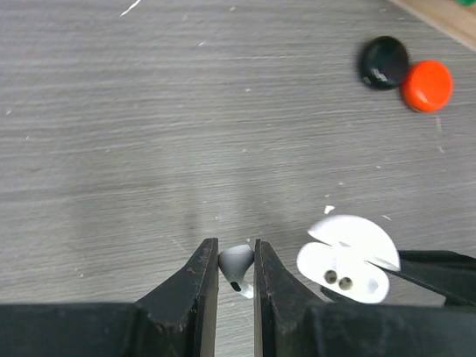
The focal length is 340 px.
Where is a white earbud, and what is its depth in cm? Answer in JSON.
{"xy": [238, 265], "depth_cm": 14.7}
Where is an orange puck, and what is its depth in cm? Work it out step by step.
Pixel: (426, 85)
Edge pixels: (426, 60), (426, 112)
Apparent size = 112 - 60 = 52 px
Real size ~ 4.8 cm
Depth = focal length * real size / apparent size = 340 * 4.8 / 52 = 31.4 cm
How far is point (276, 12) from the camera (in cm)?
30.3
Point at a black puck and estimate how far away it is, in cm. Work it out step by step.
Pixel: (384, 63)
Edge pixels: (383, 36), (383, 89)
Apparent size = 89 - 36 = 53 px
Real size ~ 4.8 cm
Depth = focal length * real size / apparent size = 340 * 4.8 / 53 = 30.8 cm
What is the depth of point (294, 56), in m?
0.308
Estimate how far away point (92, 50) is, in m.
0.266
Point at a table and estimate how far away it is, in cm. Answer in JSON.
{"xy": [89, 129], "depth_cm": 26.7}
